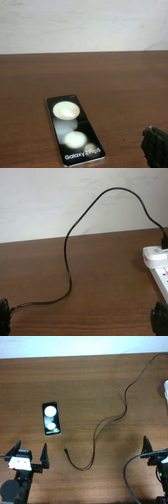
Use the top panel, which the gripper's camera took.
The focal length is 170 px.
Q1. Advance the TCP 30 centimetres along its approach direction: would it remain short of the phone at (73, 131)?
(A) No (B) Yes
A1. A

Q2. How big is the sideways gap from the hand to the phone at (73, 131), and which way?
A2. Right 1.0 centimetres

